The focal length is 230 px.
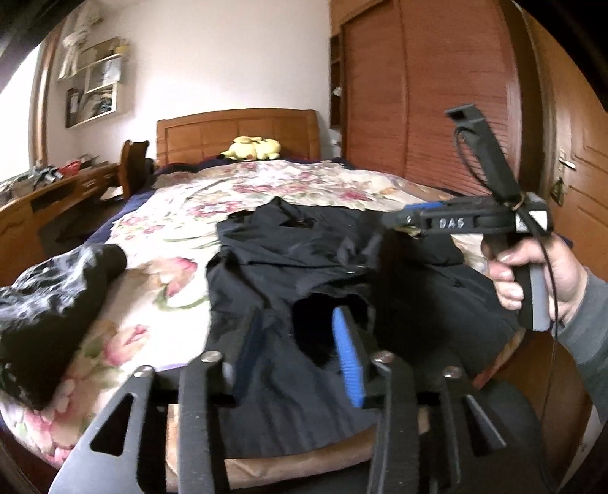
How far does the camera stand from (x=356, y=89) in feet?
4.676

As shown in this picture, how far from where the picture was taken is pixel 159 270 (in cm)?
40.8

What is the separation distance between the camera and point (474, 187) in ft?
2.628

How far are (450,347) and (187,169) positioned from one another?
179.0cm

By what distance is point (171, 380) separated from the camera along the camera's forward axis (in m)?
0.065

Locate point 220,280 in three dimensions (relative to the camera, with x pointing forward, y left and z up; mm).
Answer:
(352, 122, -38)

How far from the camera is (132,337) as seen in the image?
0.243 meters

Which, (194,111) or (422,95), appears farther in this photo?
(194,111)

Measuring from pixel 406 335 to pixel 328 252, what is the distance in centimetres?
24.5

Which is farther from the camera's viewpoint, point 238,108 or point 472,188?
point 238,108

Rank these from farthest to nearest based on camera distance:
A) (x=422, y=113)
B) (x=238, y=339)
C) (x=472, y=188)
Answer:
(x=422, y=113) → (x=472, y=188) → (x=238, y=339)

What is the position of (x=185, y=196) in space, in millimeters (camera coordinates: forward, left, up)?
(957, 514, 272)

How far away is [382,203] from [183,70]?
1984mm

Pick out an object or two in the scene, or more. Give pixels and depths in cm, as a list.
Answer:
- black jacket (289, 266): 40.9 cm

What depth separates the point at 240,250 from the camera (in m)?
0.433

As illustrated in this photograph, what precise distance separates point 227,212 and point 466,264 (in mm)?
678

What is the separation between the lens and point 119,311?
0.290 m

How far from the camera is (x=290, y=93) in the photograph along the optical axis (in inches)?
69.80
